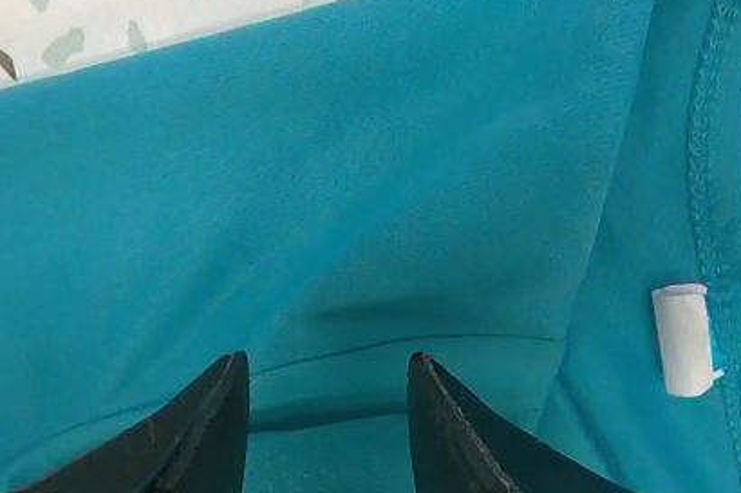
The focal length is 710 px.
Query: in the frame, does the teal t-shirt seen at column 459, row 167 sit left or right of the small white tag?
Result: left
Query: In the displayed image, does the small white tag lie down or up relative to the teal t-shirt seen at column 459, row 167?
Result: down
